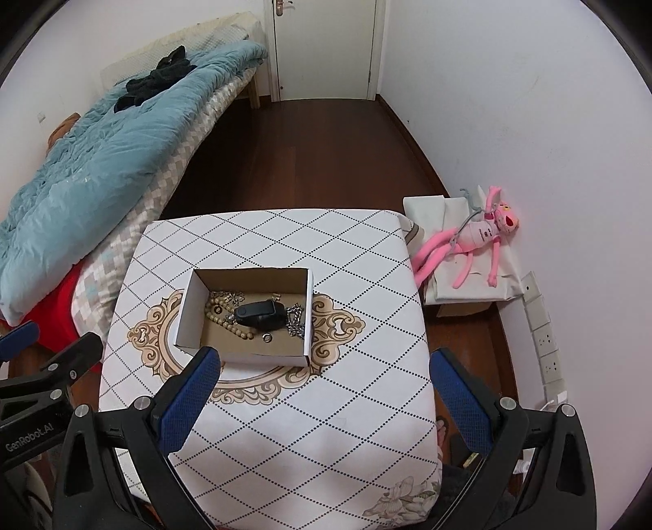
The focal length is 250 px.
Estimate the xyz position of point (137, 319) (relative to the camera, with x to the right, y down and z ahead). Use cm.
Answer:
(-33.9, 7.7, 36.1)

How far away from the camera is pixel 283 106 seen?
175.6 cm

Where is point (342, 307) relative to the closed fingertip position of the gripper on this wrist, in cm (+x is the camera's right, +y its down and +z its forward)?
(2.8, 1.1, 25.5)

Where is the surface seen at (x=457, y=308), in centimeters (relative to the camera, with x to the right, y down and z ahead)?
(43.7, 10.4, 73.5)

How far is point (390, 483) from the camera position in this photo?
24.8 cm

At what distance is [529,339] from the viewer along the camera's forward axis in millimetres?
579

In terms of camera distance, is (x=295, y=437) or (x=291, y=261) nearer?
(x=295, y=437)

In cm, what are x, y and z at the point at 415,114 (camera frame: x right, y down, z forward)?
(56.0, -99.9, 123.6)

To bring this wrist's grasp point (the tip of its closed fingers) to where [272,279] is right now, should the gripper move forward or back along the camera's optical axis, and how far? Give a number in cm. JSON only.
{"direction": "forward", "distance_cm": 22.6}

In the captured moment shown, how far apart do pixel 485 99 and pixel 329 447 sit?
3.638ft

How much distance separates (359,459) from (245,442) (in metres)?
0.156

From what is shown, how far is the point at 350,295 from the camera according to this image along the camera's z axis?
39.5 centimetres

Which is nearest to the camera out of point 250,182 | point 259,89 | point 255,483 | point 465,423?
point 465,423

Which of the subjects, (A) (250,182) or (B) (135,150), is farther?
(A) (250,182)

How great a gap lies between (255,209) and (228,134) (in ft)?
2.973

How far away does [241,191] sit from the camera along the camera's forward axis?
1.181 meters

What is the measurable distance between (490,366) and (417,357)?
0.648 m

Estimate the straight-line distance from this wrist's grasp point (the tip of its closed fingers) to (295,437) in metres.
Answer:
0.240

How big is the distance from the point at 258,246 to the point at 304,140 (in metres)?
1.289

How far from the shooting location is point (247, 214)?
482 mm

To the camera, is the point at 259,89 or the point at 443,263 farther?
the point at 259,89

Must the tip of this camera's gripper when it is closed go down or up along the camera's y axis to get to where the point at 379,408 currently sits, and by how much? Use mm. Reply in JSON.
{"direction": "down", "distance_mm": 144}

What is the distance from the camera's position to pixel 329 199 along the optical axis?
3.774ft

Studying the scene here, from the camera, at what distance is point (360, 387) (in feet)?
1.060

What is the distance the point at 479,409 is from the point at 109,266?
63.0 cm

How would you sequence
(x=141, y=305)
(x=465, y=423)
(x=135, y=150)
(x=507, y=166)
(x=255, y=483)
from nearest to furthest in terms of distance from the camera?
(x=465, y=423), (x=255, y=483), (x=141, y=305), (x=135, y=150), (x=507, y=166)

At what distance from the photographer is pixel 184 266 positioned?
419 mm
